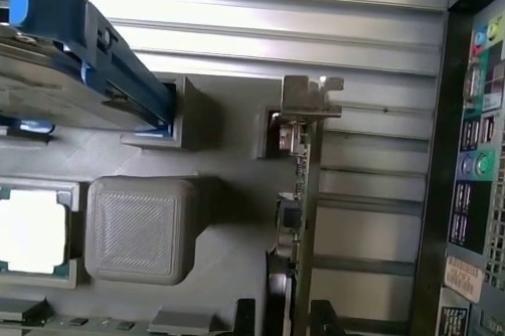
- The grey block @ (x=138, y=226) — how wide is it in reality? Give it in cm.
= 3.0
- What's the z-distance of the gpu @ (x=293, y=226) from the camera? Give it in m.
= 0.177
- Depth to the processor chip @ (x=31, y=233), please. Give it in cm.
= 23.5
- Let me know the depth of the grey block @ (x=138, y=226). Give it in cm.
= 10.6
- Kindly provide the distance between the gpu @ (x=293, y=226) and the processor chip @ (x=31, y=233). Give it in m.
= 0.162
